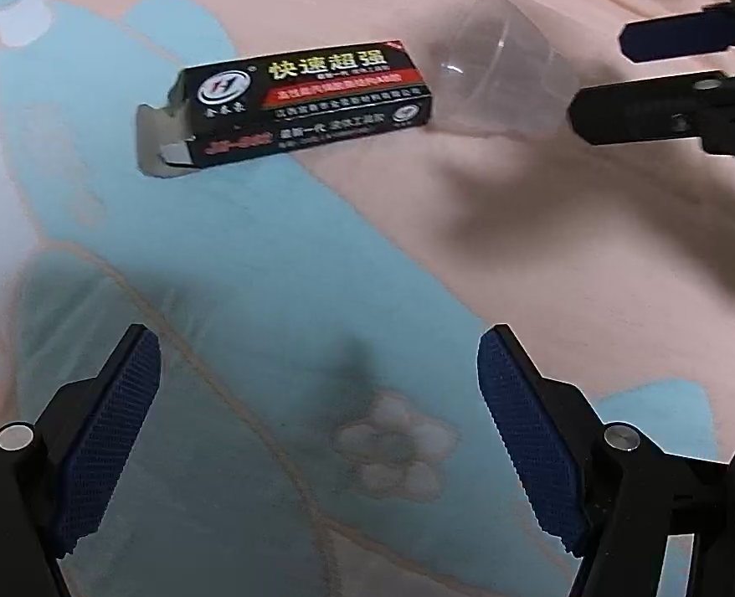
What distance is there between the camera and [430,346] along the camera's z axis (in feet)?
0.625

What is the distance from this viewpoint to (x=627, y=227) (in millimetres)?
221

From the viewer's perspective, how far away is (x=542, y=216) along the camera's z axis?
218mm

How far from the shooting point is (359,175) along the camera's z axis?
0.716 ft

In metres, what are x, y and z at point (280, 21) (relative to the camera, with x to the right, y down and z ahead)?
(-0.047, -0.155, 0.257)

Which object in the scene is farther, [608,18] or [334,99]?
[608,18]

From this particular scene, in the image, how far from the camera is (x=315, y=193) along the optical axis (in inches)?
8.34

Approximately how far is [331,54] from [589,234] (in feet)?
0.480

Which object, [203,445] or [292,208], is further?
[292,208]

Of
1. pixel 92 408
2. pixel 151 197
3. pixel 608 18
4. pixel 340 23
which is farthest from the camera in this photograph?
pixel 608 18

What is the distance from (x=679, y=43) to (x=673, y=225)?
0.289ft

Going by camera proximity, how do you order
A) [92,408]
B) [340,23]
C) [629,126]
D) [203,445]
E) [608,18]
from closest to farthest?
1. [92,408]
2. [629,126]
3. [203,445]
4. [340,23]
5. [608,18]

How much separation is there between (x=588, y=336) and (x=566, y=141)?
102mm

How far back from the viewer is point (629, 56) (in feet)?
0.649

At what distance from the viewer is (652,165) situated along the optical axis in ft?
0.782

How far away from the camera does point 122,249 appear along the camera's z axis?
19.2 cm

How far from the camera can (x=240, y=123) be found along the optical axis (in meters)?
0.199

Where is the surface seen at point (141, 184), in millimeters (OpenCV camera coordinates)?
(-98, -47, 206)

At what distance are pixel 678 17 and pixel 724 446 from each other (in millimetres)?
187

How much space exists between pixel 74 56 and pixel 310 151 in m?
0.157

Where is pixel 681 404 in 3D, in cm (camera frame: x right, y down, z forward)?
(13.3, 5.1, 18.8)

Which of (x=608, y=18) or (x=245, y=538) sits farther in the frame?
(x=608, y=18)

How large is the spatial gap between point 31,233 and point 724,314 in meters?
0.321
